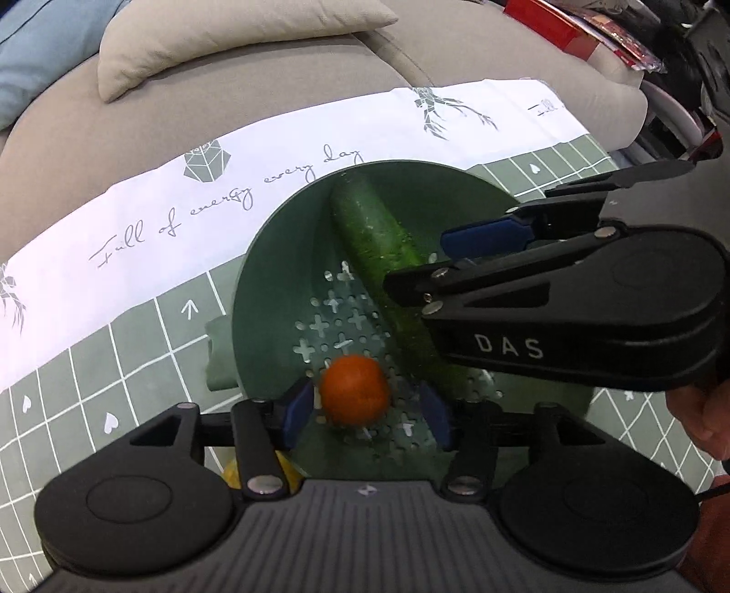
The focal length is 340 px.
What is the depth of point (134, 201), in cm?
26.2
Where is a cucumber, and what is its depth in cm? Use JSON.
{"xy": [378, 246], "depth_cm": 18.0}
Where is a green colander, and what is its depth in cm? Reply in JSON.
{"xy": [302, 309], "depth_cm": 22.6}
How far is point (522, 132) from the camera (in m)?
0.371
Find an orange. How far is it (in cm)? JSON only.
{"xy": [353, 387], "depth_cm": 17.6}
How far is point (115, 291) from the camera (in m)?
0.225
